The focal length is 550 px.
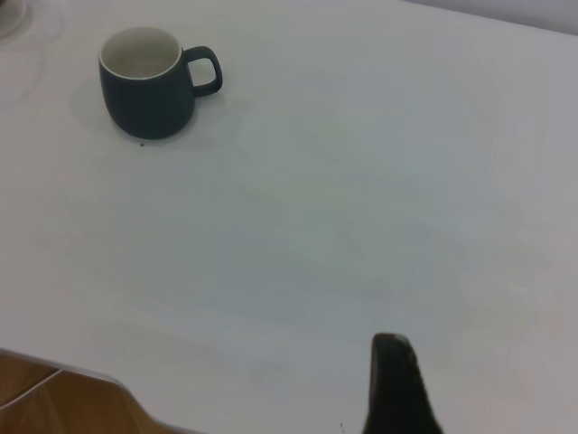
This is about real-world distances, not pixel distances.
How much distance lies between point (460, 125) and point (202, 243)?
0.32 meters

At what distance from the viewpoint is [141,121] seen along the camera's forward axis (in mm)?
566

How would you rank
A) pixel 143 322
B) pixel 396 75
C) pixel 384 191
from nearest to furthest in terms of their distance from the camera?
pixel 143 322
pixel 384 191
pixel 396 75

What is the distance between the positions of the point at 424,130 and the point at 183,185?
0.27 meters

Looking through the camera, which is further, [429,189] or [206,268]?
[429,189]

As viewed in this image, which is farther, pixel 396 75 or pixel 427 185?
pixel 396 75

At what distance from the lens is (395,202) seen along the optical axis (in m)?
0.56

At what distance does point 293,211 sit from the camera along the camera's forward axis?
1.821 feet

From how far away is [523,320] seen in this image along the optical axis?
1.650 ft

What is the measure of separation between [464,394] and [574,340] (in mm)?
118

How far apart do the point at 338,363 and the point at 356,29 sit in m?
0.43

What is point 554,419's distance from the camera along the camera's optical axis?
45.9 cm

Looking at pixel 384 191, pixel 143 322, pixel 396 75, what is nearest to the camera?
pixel 143 322

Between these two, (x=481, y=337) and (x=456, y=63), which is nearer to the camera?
(x=481, y=337)

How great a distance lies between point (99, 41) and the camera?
2.197 feet

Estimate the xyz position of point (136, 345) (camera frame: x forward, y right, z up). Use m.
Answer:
(0.477, -0.127, -0.107)

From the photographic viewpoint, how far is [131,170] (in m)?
0.57

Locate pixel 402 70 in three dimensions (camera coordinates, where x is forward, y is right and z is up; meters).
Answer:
(0.664, 0.142, 0.182)

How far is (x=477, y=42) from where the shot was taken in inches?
27.30

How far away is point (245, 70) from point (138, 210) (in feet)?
0.73

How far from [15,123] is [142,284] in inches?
9.69

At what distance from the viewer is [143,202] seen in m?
0.55

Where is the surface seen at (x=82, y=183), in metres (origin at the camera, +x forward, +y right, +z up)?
(0.562, -0.205, 0.038)
